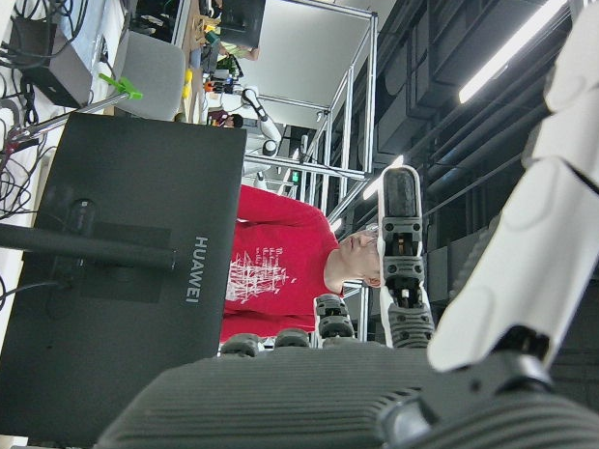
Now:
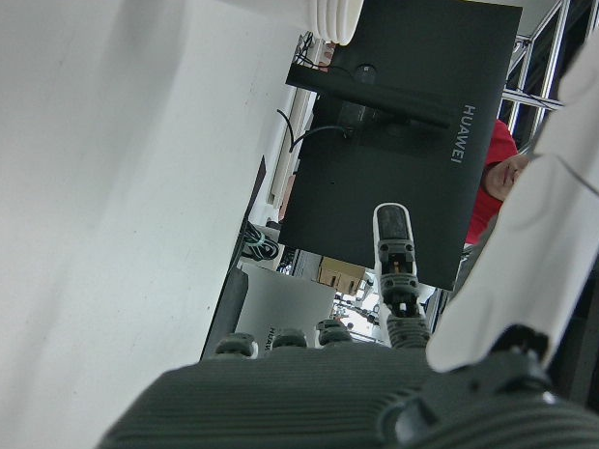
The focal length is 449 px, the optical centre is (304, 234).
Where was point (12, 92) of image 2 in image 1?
out of view
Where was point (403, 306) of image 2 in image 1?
moved
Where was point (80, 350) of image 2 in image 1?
out of view
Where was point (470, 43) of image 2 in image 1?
[196, 169]
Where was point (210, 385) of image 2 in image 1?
on the gripper
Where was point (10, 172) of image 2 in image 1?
out of view
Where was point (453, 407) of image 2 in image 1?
on the gripper
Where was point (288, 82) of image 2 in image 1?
out of view
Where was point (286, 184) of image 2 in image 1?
hidden
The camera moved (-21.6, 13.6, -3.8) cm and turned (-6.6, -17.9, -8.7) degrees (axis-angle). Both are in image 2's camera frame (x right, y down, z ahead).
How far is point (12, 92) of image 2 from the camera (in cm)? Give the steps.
Match in image 1: out of view, so can't triangulate
Depth by eye: about 20.0 cm
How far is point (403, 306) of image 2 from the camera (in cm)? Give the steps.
Match in image 1: it moved, so can't triangulate
Depth by eye: about 19.5 cm
